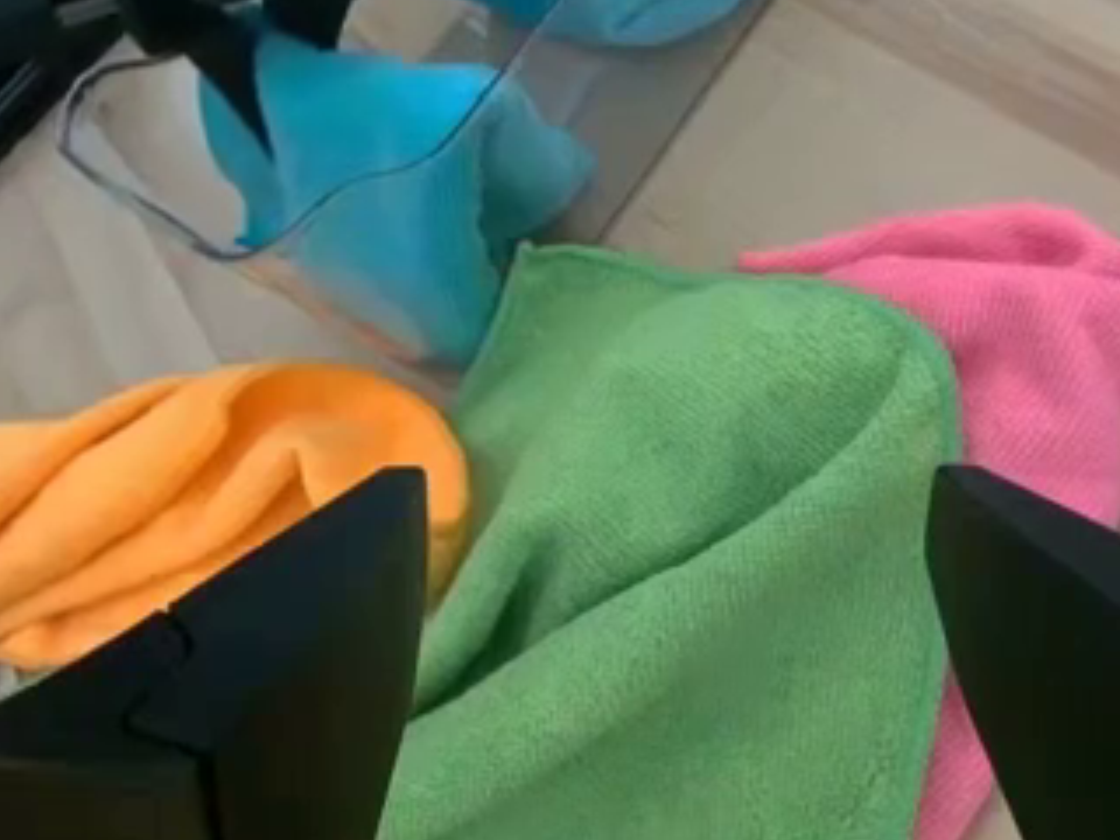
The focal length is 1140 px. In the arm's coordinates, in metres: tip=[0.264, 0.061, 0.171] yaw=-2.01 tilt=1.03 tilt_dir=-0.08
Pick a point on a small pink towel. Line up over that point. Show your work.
Small pink towel: at (1020, 327)
Going straight down, the gripper lands at: (1071, 811)
Offset right in the image ≈ 0.017 m, ignoring height (the point only appears left of the landing spot because of the viewpoint)
Offset up in the image ≈ 0.098 m
Image right, in the arm's axes = (cos(yaw), sin(yaw)) = (cos(-2.01), sin(-2.01)) = (-0.425, -0.905)
Image up, in the arm's axes = (-sin(yaw), cos(yaw)) = (0.905, -0.425)
Move = offset right × image right + offset up × image up = 0.017 × (-0.425, -0.905) + 0.098 × (0.905, -0.425) = (0.081, -0.057) m
Target = tip + move = (0.264, 0.061) + (0.081, -0.057) = (0.345, 0.004) m
Distance to move = √(0.081² + (-0.057)²) = 0.099 m
Lined up before the move (within 0.02 m)? 0.099 ≥ 0.02, so no
